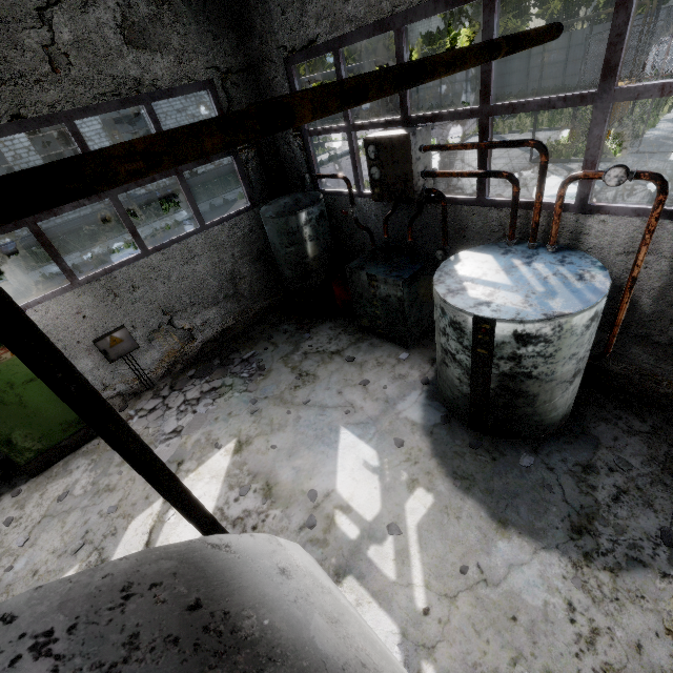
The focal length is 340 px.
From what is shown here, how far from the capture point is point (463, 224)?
5527 millimetres

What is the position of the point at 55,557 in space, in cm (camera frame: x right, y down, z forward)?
(-412, 324, 493)

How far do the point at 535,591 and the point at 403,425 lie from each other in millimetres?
2500

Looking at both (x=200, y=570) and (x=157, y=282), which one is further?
(x=157, y=282)

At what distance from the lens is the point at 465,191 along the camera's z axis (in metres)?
13.8

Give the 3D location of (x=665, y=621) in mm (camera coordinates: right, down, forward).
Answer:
(3056, 2655, 3129)

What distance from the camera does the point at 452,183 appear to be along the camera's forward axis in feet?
49.1

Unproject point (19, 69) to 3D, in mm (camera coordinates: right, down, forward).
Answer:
(-4597, -3865, 4879)

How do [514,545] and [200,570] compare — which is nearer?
[200,570]

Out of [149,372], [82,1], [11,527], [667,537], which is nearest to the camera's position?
[667,537]

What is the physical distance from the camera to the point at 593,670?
3006 millimetres

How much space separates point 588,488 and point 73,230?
26800mm

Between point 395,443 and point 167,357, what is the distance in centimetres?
555

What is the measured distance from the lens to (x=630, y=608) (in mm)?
3262

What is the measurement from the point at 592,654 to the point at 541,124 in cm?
2406

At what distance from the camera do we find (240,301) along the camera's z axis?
336 inches

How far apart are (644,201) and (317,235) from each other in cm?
996

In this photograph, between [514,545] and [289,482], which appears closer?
[514,545]

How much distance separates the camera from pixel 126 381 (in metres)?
7.29

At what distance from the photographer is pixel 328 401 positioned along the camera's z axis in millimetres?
6207

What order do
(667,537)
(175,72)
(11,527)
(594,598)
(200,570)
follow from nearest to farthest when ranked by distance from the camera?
(200,570) → (594,598) → (667,537) → (11,527) → (175,72)

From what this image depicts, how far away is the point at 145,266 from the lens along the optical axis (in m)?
6.82

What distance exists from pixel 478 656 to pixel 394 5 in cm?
762
